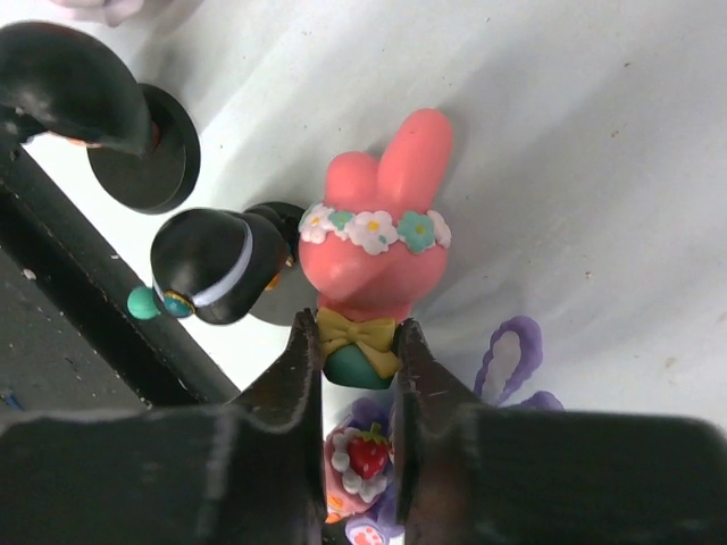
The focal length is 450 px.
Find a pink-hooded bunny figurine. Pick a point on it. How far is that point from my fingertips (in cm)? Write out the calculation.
Where the fingertips would meet: at (364, 326), depth: about 14.9 cm
Pink-hooded bunny figurine: at (375, 243), depth: about 11.6 cm
Ahead = object depth - fingertip depth = 11.6 - 14.9 = -3.3 cm
Right of the fingertips: about 0.3 cm
Down from the fingertips: about -2.5 cm
Distance = sqrt(ahead^2 + right^2 + down^2) = sqrt((-3.3)^2 + 0.3^2 + (-2.5)^2) = 4.2 cm
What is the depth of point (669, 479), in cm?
3.0
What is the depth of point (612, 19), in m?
0.122
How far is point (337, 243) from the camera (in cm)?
11.7
